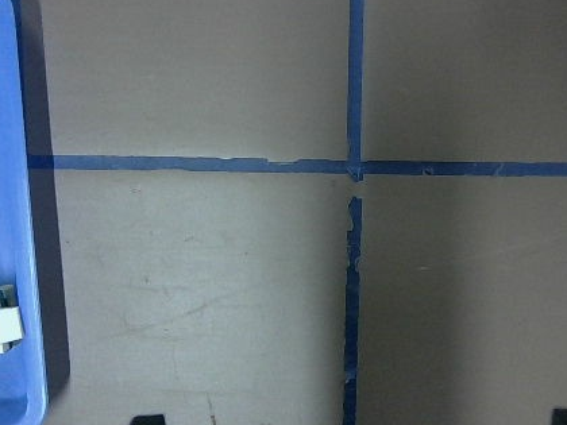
Q: Looking at this photo, what's the depth of point (x=119, y=196) (inches)? Roughly is fine. Format: JSON
A: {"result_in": 18}
Q: Please give distance of point (x=104, y=408) from point (x=290, y=421). Give it in inches. Roughly is fine. Format: JSON
A: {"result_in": 6}
Q: From the camera, how far is point (x=369, y=115) (inches)? Roughly is fine. Format: JSON
A: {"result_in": 17}
Q: How far from point (x=3, y=331) is point (x=181, y=228) (inches)? Roughly is fine. Format: JSON
A: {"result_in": 6}
